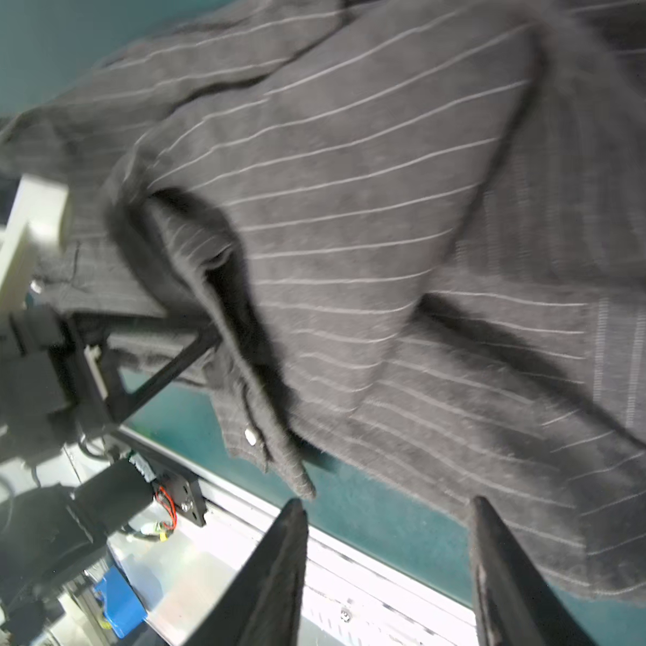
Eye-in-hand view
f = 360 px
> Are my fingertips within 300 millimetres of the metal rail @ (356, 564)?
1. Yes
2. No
1
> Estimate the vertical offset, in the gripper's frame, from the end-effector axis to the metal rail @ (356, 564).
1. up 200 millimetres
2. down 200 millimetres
2
